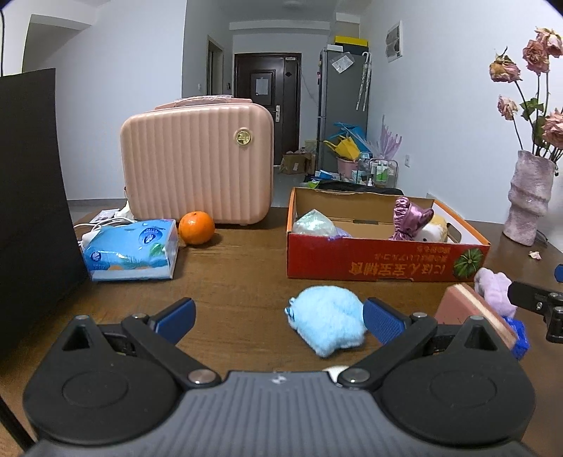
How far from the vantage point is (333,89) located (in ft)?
8.51

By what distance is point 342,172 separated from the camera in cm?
273.3

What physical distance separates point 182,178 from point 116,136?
276.9cm

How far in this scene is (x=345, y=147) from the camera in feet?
8.24

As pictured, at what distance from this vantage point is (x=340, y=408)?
4.8 cm

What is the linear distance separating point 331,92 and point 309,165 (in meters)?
1.62

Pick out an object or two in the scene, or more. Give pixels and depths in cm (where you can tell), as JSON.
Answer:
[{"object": "pink-and-cream sponge block", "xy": [472, 309], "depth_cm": 19.9}, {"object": "black panel", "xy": [31, 196]}, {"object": "pink hard case", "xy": [197, 165], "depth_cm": 45.2}, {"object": "fluffy light blue toy", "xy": [327, 324], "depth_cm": 24.4}, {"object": "fluffy lilac toy", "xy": [493, 288], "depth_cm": 25.8}, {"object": "blue tissue pack", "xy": [131, 251], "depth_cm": 32.6}]

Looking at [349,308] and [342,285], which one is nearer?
[349,308]

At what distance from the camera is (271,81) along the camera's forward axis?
4.09 metres

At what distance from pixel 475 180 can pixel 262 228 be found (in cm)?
107.2

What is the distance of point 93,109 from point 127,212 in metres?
2.92

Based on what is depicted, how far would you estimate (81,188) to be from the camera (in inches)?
105.92

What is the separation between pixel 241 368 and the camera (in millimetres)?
228

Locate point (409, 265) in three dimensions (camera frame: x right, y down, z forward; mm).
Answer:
(185, 44, 343)

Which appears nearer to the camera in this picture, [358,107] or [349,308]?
[349,308]

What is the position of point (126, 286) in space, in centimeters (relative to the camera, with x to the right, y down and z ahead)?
(-22.1, 7.4, 32.9)

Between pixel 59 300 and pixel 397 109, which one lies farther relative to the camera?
pixel 397 109

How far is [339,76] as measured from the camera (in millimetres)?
2518
